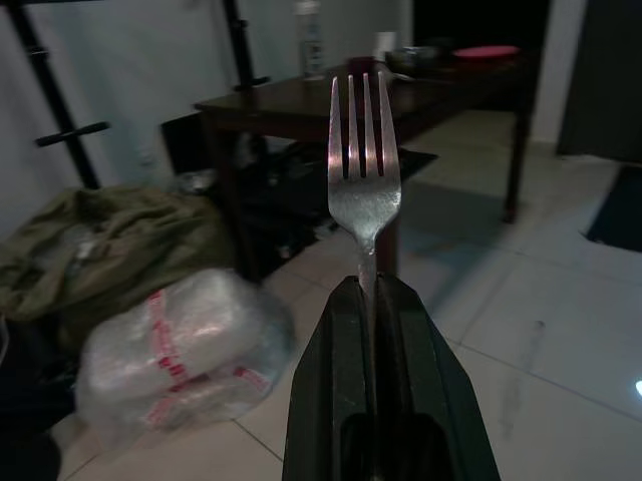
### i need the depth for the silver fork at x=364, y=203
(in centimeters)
11.9 cm

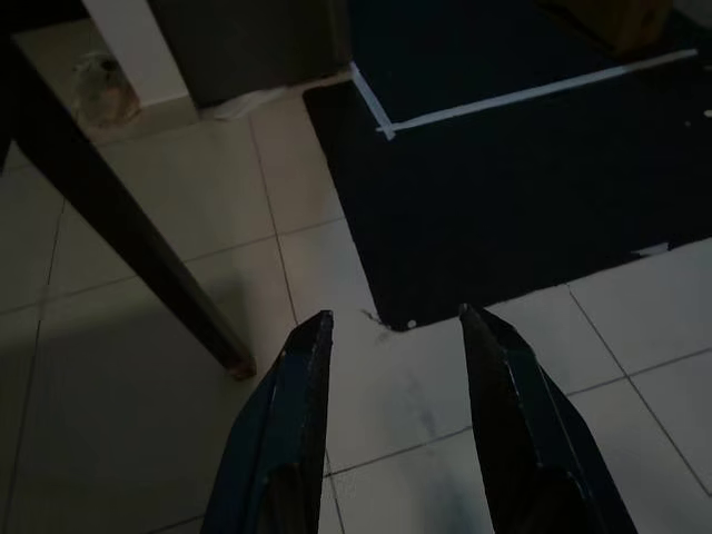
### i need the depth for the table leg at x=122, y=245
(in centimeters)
51.3 cm

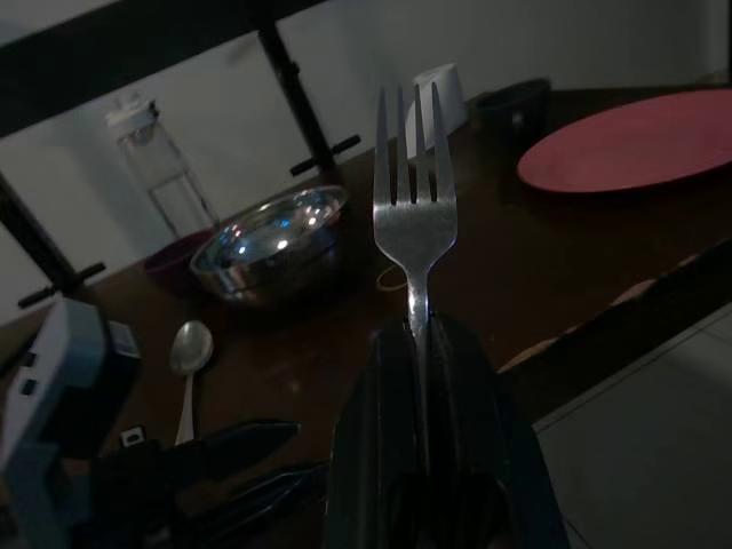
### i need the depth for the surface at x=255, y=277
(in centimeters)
39.6 cm

